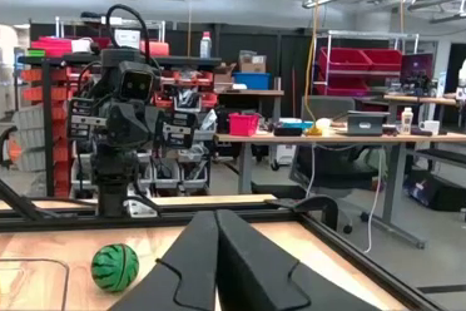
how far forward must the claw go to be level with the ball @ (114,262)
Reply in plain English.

35.0 centimeters ahead.

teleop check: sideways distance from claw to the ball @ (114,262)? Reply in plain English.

Best guess: 8.8 centimeters left.

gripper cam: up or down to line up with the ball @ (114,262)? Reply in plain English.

Looks like down.

